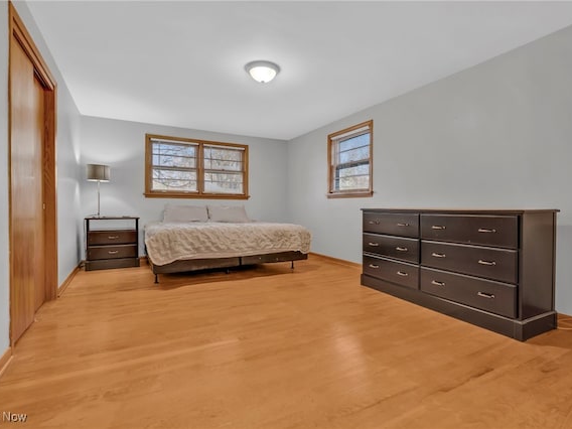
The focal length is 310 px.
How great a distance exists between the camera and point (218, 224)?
4466mm

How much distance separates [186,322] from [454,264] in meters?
2.22

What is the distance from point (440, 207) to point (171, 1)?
3.10 m

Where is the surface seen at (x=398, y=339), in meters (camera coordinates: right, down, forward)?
(0.76, 0.85, 2.04)

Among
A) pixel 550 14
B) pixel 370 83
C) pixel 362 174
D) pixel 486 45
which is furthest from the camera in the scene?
pixel 362 174

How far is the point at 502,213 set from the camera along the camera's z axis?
2192 mm

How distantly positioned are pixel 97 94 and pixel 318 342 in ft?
13.0

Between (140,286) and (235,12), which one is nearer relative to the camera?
(235,12)

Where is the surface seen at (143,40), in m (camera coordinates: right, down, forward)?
(-1.21, -1.48, 2.64)

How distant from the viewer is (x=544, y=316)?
219 cm

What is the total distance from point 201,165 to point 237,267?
2.15 m

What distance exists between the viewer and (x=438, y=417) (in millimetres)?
1271

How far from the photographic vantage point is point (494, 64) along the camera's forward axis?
9.29ft

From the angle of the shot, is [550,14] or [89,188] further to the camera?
[89,188]

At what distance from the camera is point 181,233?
145 inches

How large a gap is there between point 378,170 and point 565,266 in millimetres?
2284

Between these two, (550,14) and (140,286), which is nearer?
(550,14)

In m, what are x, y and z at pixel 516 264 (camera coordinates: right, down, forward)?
(1.63, 0.35, 2.12)

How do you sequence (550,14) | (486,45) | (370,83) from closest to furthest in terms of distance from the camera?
1. (550,14)
2. (486,45)
3. (370,83)

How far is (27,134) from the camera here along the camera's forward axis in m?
2.25

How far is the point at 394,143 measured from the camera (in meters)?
3.93

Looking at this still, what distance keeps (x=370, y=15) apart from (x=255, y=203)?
14.0 feet

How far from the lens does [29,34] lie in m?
2.23
